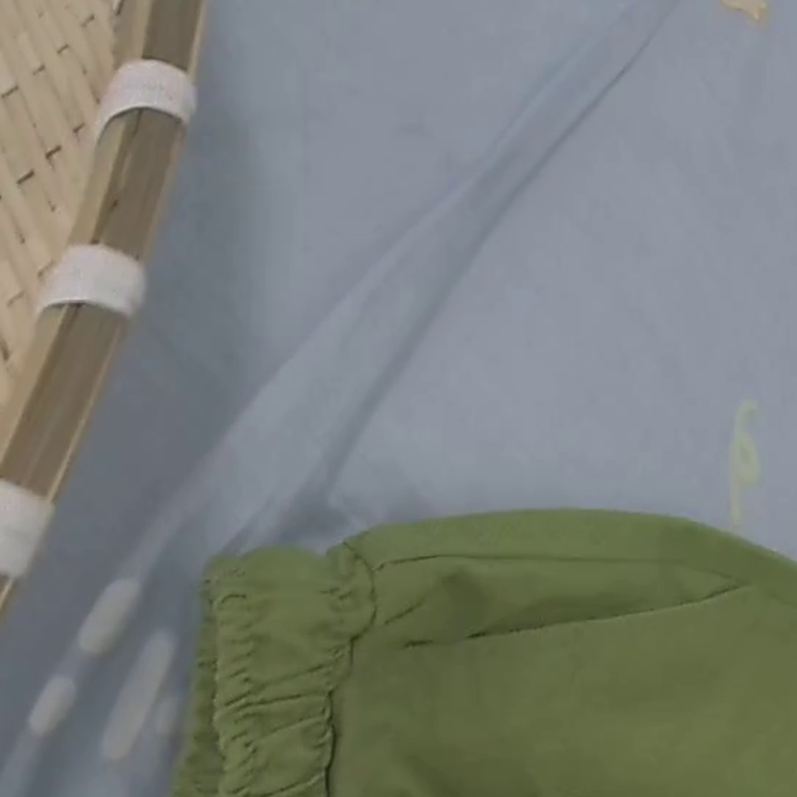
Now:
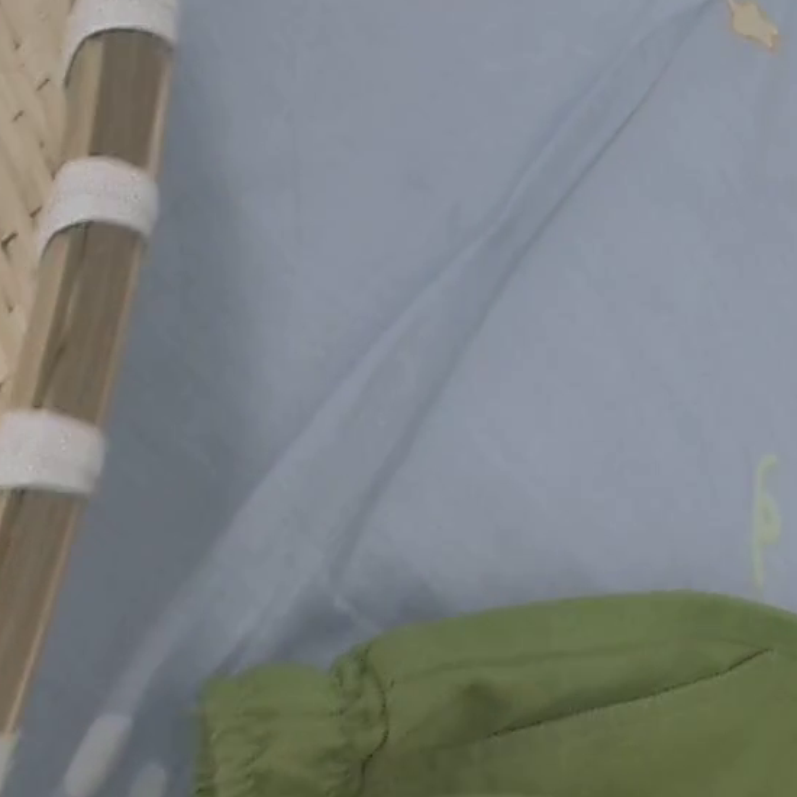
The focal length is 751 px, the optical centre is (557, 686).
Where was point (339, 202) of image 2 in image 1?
[343, 142]
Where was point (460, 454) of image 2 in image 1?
[450, 374]
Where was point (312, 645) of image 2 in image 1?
[309, 536]
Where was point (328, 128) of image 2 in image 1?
[334, 77]
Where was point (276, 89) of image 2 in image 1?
[287, 41]
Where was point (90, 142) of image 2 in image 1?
[142, 50]
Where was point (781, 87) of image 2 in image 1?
[768, 57]
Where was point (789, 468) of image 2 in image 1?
[768, 414]
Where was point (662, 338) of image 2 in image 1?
[645, 282]
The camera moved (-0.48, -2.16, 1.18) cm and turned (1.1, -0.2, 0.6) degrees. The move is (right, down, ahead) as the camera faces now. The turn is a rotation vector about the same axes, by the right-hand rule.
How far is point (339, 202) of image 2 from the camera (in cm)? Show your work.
Same point in image 1: (343, 142)
Lens distortion: too large to triangulate
Depth by eye ~ 14.8 cm
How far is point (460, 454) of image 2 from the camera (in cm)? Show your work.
Same point in image 1: (450, 374)
Lens distortion: too large to triangulate
Depth by eye ~ 17.8 cm
